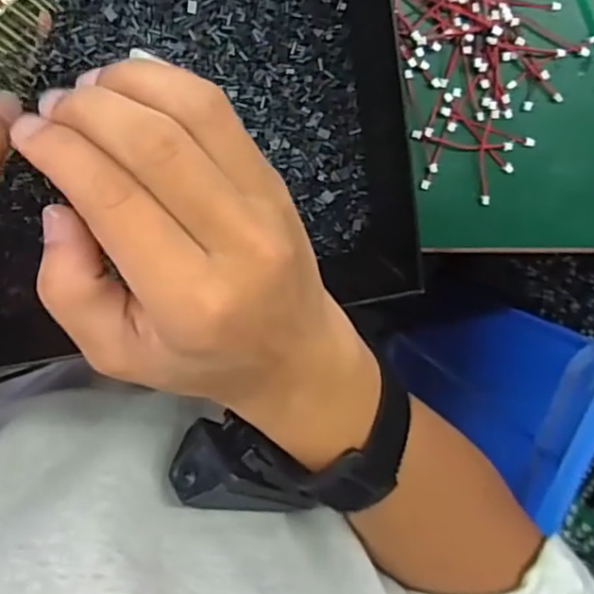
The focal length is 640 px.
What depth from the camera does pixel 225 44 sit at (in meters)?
0.281

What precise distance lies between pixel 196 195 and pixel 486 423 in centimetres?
46.9

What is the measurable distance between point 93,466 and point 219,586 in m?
0.073

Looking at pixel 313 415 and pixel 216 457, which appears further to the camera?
pixel 216 457

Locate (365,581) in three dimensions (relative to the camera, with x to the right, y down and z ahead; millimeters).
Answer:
(27, 118, 305)

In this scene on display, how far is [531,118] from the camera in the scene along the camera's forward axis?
366mm

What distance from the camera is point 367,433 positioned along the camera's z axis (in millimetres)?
262

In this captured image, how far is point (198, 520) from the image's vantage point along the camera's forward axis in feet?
0.948

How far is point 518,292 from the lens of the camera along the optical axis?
792 millimetres

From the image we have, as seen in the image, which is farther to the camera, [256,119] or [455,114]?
[455,114]

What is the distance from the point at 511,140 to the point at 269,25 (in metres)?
0.160

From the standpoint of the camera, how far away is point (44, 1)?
19.6cm

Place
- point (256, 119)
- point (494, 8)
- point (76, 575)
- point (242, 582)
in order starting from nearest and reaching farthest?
point (76, 575)
point (242, 582)
point (256, 119)
point (494, 8)

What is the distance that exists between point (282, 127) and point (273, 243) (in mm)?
137

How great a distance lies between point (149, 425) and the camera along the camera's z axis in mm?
322

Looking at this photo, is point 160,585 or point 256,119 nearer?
point 160,585

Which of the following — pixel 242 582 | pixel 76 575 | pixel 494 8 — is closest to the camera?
pixel 76 575

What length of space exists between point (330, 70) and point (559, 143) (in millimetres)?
152

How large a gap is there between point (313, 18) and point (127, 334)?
0.179 meters

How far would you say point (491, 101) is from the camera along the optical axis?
14.10 inches

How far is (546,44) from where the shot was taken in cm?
35.9

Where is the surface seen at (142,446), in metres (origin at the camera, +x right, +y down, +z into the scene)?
(-0.073, 0.068, 0.306)

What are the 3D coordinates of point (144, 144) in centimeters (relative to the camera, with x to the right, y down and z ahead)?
(-4.1, -4.1, 16.3)
